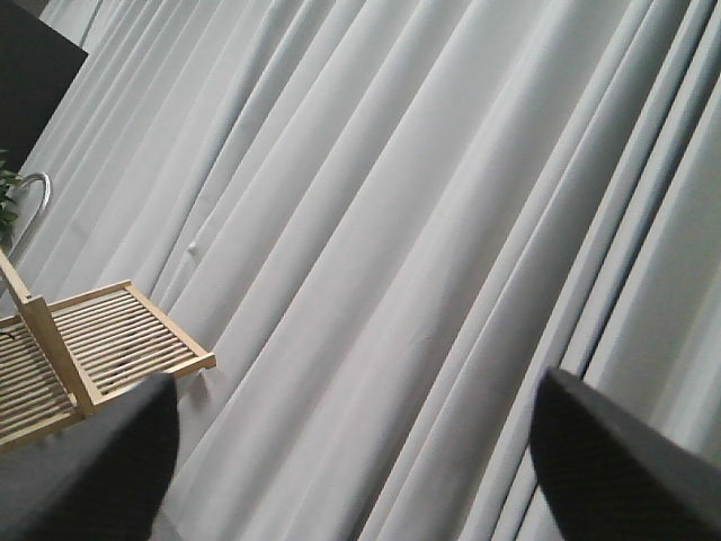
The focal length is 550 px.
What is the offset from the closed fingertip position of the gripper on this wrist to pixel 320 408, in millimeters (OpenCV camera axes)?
(-72, 210, 772)

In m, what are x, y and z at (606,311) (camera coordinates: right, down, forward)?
(0.269, 0.059, 0.618)

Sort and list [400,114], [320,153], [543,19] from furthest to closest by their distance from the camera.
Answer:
[320,153] → [400,114] → [543,19]

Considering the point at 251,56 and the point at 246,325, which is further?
the point at 251,56

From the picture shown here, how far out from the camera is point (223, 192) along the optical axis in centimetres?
121.4

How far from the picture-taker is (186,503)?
0.928 metres

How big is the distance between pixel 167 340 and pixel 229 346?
176mm

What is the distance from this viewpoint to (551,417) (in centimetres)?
11.0

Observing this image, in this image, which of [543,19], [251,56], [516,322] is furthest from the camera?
[251,56]

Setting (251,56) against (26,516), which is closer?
(26,516)

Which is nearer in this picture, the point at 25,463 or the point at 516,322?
the point at 25,463

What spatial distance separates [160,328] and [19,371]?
0.253 meters

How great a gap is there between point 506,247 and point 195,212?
29.24 inches

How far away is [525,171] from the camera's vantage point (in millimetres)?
767

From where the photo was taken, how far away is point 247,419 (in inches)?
35.86

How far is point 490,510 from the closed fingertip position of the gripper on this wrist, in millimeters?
585

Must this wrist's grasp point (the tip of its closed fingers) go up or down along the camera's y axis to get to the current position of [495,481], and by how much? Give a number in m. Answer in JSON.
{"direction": "down", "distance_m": 0.222}

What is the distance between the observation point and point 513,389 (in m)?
0.705

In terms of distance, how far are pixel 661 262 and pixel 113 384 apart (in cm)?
87.5

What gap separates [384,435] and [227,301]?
441 mm

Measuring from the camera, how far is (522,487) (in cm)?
61.9

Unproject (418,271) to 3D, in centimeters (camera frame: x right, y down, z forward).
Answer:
(7.9, 1.8, 80.7)

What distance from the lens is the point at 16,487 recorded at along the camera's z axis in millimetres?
72

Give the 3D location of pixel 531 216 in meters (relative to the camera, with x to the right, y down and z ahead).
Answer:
(0.215, -0.054, 0.716)

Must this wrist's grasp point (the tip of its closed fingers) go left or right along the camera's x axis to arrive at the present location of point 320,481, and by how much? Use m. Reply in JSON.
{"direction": "left", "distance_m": 0.063}

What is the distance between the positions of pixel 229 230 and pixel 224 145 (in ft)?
0.733

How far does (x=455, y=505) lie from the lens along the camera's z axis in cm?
70.1
